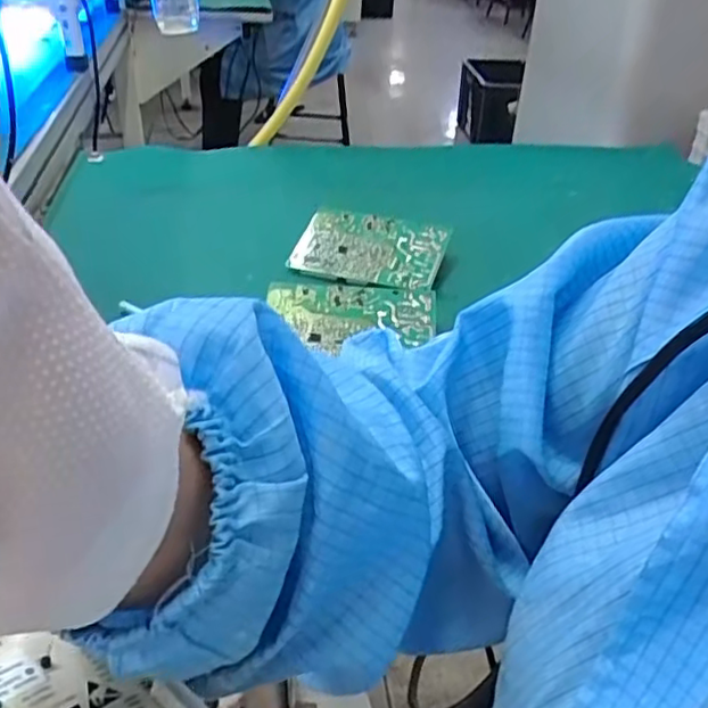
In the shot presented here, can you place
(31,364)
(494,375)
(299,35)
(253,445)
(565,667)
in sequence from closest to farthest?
1. (31,364)
2. (253,445)
3. (565,667)
4. (494,375)
5. (299,35)

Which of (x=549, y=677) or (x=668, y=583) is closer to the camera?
(x=668, y=583)

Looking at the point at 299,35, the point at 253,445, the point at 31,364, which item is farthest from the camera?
the point at 299,35

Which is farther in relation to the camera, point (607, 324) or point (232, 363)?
point (607, 324)

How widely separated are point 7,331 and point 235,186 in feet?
2.830

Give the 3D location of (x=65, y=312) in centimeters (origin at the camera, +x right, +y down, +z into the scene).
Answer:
(-5.2, -0.7, 13.1)

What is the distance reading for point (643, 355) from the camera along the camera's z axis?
0.817 feet

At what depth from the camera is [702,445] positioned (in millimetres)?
222

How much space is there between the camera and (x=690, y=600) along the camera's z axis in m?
0.198

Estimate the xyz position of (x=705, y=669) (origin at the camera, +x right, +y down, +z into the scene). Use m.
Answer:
(0.092, 0.083, 0.191)

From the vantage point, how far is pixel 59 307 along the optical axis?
130mm

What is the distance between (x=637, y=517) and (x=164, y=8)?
1.064 m

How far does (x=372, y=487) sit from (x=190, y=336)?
6.6cm

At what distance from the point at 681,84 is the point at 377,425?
1.698 metres

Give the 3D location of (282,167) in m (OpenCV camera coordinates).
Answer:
(-0.095, -0.248, 0.975)

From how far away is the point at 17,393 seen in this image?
5.01 inches

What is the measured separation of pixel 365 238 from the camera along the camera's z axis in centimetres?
71.5

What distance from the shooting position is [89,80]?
1.096m

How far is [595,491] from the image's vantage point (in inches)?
9.81

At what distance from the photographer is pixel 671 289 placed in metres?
0.247

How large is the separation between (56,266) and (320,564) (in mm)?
115

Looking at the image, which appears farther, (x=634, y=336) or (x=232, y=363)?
(x=634, y=336)

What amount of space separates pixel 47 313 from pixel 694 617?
0.591 ft
